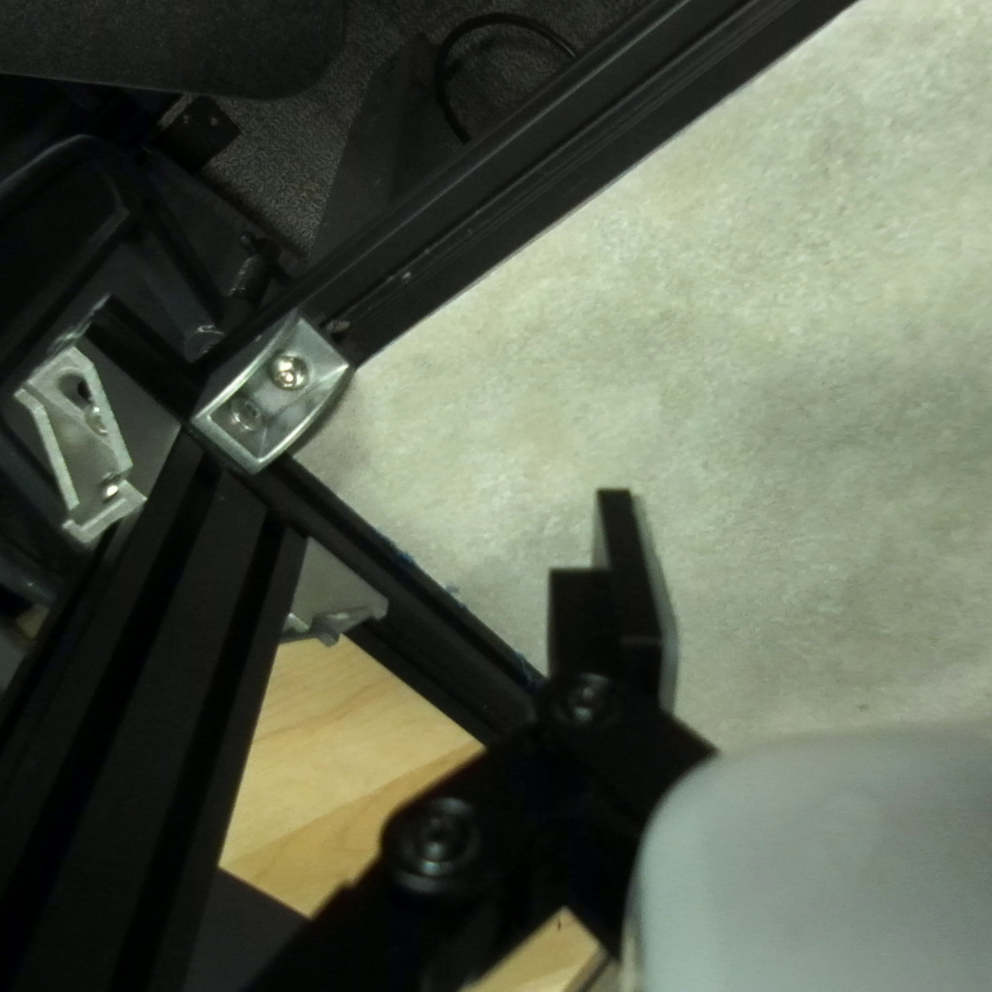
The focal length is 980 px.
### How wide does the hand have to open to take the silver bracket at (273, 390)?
0.9 inches

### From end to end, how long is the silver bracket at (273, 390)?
1.3 inches

